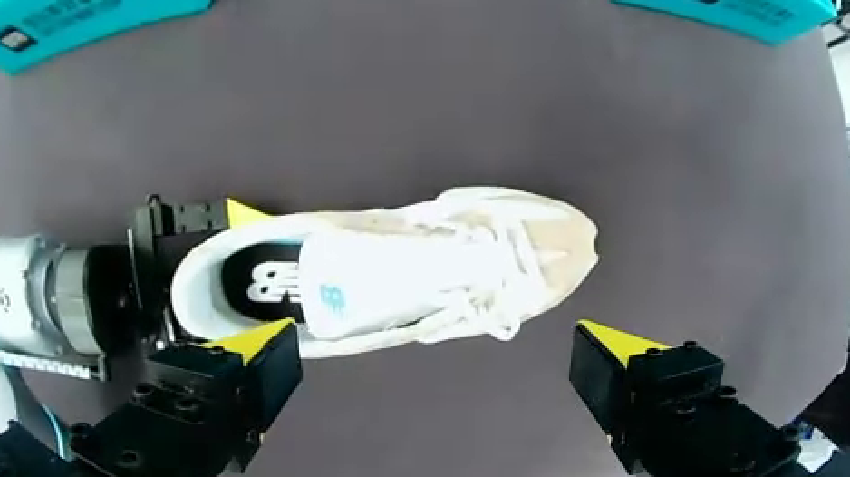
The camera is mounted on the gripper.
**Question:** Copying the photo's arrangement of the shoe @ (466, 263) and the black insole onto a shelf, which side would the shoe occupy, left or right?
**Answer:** right

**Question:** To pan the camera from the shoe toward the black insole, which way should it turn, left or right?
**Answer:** left

